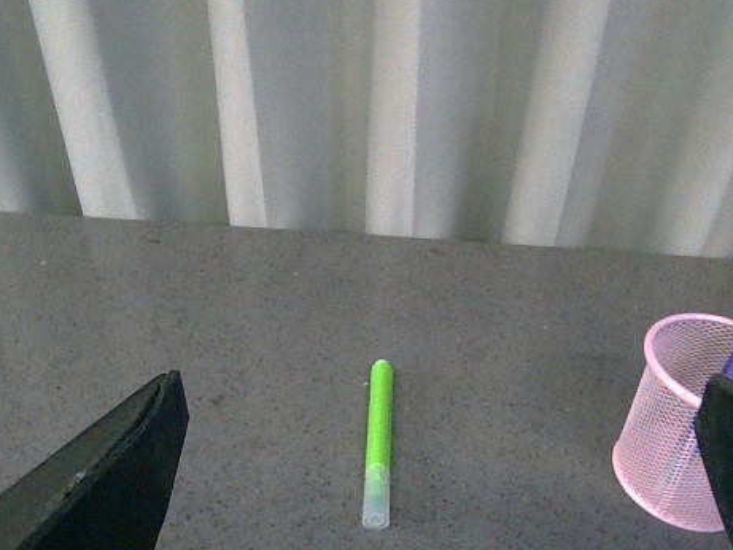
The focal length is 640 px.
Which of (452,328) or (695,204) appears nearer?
(452,328)

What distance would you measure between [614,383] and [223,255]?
14.70 inches

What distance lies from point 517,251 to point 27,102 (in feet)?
1.724

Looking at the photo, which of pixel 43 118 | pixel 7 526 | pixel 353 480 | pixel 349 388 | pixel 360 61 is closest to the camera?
pixel 7 526

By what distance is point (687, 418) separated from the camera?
34.1 cm

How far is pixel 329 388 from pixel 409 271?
7.02 inches

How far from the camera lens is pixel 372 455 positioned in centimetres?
39.7

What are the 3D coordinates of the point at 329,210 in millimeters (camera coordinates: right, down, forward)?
(-40, -71, 702)

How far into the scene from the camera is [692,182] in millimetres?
620

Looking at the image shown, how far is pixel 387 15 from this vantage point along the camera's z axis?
0.543m

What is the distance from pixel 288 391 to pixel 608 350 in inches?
10.29

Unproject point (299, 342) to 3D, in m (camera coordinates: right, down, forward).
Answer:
(-0.053, 0.054, 0.513)

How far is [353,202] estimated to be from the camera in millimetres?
687

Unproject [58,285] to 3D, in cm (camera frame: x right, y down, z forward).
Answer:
(-27.6, 0.9, 57.1)

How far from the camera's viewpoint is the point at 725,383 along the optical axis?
96 millimetres

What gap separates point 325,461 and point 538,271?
0.308 meters

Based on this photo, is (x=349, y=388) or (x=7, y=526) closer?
(x=7, y=526)

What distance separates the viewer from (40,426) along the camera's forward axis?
0.430 m

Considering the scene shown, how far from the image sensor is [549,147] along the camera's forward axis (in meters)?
0.596

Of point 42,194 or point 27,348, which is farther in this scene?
point 42,194

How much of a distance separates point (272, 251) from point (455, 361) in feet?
0.746

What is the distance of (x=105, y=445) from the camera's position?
80mm

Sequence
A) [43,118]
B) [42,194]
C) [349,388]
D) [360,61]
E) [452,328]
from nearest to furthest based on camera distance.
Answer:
[349,388], [452,328], [360,61], [43,118], [42,194]
